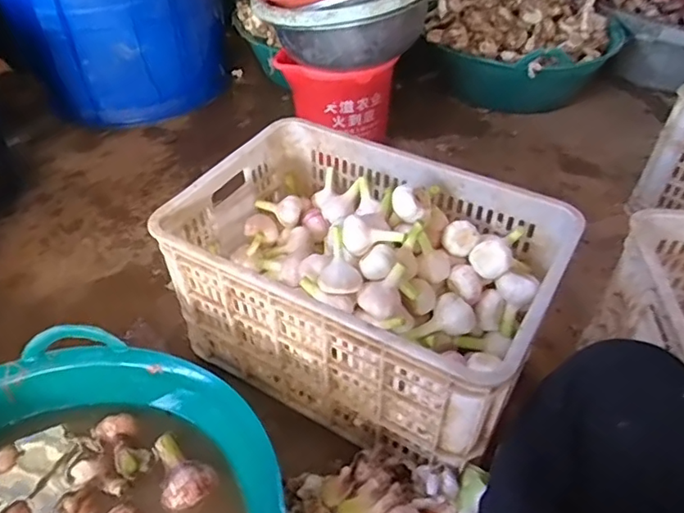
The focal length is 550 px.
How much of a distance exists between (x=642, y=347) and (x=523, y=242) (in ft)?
1.317

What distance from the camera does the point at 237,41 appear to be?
1700 mm

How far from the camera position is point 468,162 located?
4.563 feet

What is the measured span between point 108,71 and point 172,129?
0.209m

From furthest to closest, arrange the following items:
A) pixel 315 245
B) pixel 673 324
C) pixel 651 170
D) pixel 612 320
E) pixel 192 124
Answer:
pixel 192 124
pixel 651 170
pixel 315 245
pixel 612 320
pixel 673 324

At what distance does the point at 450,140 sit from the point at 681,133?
1.687ft

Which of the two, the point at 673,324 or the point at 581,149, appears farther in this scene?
the point at 581,149

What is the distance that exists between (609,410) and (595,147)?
1070 mm

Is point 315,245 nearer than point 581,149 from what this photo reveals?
Yes

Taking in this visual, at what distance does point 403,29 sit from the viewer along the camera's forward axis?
3.690ft

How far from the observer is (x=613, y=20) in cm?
146.4

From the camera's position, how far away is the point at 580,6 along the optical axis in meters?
1.475

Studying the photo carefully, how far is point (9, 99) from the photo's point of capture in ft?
6.148

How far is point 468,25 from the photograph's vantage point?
143.7 centimetres

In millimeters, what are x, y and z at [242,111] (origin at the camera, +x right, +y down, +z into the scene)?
(-288, -419, 1590)

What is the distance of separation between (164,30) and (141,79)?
0.440 feet

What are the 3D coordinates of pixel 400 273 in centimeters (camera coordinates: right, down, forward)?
(8.0, 2.3, 76.8)

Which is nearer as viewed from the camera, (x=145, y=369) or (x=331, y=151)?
(x=145, y=369)

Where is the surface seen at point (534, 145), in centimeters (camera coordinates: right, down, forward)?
(48.4, -27.9, 140.6)

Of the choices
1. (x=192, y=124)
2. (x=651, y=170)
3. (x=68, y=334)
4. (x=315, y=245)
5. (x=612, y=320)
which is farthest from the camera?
(x=192, y=124)

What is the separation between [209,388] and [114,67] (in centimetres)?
99.9

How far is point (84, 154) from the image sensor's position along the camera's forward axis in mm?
1441

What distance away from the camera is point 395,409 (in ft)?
2.443
